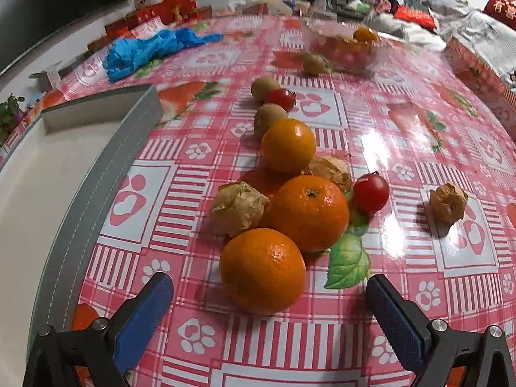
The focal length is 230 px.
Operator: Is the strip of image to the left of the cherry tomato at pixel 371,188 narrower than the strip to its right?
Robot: No.
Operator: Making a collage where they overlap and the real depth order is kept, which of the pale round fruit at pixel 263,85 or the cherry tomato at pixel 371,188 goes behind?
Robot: The pale round fruit.
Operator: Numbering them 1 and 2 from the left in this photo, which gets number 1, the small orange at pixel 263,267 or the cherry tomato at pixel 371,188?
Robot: The small orange.
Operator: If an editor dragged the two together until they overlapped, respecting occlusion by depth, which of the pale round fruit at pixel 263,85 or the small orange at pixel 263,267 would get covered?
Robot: The pale round fruit.
